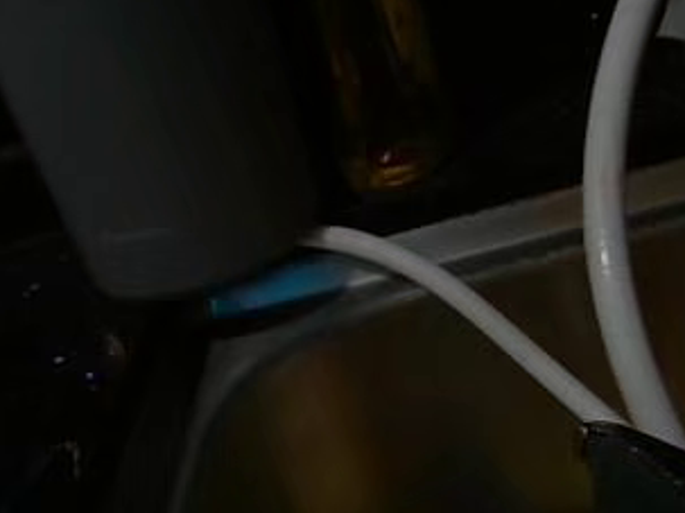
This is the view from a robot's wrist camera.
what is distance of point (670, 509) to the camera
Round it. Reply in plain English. That's 0.09m.
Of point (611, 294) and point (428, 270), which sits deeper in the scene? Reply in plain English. My answer is point (428, 270).
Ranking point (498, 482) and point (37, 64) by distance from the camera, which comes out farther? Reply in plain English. Point (498, 482) is farther.
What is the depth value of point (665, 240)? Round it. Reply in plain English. Point (665, 240) sits about 0.39m away.
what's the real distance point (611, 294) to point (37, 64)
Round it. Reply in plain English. Looks like 0.22m.
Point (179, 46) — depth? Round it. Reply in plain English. Depth: 0.34m.
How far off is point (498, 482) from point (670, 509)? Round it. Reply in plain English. Best guess: 0.34m.
